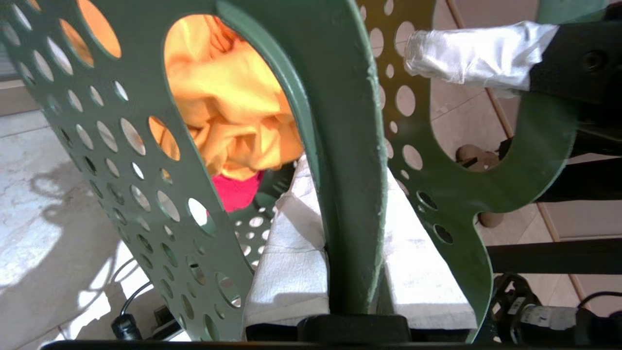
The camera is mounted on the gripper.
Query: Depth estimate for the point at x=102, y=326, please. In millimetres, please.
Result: 562 mm
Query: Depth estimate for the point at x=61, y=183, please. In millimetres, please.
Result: 522 mm
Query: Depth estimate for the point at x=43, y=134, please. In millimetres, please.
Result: 486 mm
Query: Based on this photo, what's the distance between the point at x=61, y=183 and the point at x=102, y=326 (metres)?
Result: 0.265 m
